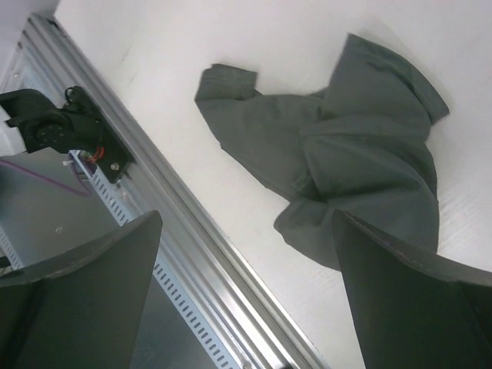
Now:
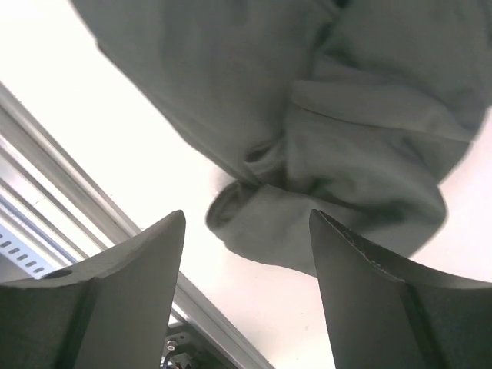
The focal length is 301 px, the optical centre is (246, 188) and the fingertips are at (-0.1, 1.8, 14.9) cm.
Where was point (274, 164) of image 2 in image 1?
[308, 181]
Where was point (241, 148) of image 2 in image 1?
[289, 176]
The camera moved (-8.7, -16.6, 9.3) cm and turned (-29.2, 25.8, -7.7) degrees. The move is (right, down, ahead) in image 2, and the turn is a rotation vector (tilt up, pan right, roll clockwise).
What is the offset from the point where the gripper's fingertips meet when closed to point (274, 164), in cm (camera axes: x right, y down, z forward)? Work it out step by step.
Same point in image 1: (308, 181)
Lens distortion: small
Without the rotation = (308, 181) rotated by (29.2, -25.8, 7.7) degrees = (179, 7)
Parallax in y = 7 - 164 = -157 px
Pixels from centre = 7 - 188 = -181 px
Depth = (focal length · move down - pixels from centre · move ahead) / parallax = (301 · (-16.6) - (-181) · 9.3) / (-157) = (-4996.6 - (-1683.3)) / (-157) = -3313.3 / (-157) = 21.1 cm
Right of the camera = (x - centre x) · depth / focal length = (274 - 246) · 21.1 / 301 = 2.0 cm
Down from the camera = (y - centre y) · depth / focal length = (164 - 188) · 21.1 / 301 = -1.7 cm
Offset = (right, down, depth) - fingertips = (2.0, -1.7, 21.1) - (-0.1, 1.8, 14.9) = (2.1, -3.5, 6.2) cm
Would the fingertips close on that exact spot? no
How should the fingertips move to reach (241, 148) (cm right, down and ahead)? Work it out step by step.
Same point in image 1: (289, 176)
Lens distortion: small
Without the rotation = (289, 176) rotated by (29.2, -25.8, 7.7) degrees = (156, -6)
Parallax in y = -6 - 148 = -154 px
Pixels from centre = -6 - 188 = -194 px
Depth = (focal length · move down - pixels from centre · move ahead) / parallax = (301 · (-16.6) - (-194) · 9.3) / (-154) = (-4996.6 - (-1804.2)) / (-154) = -3192.4 / (-154) = 20.7 cm
Right of the camera = (x - centre x) · depth / focal length = (241 - 246) · 20.7 / 301 = -0.3 cm
Down from the camera = (y - centre y) · depth / focal length = (148 - 188) · 20.7 / 301 = -2.8 cm
Offset = (right, down, depth) - fingertips = (-0.3, -2.8, 20.7) - (-0.1, 1.8, 14.9) = (-0.2, -4.6, 5.8) cm
Would the fingertips close on that exact spot? no
